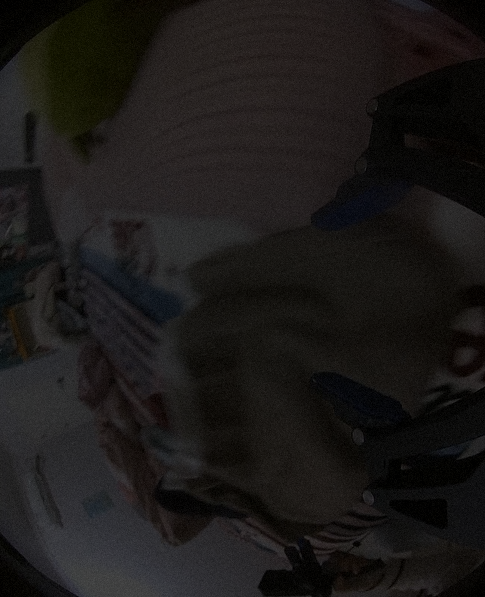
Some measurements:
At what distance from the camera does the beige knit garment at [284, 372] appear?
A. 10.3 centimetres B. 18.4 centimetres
B.
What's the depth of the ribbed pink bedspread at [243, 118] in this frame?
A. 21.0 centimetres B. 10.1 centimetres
B.
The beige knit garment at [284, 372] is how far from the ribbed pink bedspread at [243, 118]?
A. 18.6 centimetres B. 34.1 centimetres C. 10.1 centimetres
A.
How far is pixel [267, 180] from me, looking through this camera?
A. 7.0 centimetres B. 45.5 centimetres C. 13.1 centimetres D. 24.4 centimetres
C.
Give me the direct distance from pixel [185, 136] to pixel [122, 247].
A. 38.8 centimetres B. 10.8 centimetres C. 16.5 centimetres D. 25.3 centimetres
A.
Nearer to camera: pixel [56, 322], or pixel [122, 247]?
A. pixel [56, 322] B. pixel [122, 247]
B.
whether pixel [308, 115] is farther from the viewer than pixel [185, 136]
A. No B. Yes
A.
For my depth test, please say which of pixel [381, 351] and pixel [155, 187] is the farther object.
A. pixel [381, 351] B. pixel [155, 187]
B.
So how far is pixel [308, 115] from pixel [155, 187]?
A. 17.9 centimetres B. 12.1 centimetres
A.
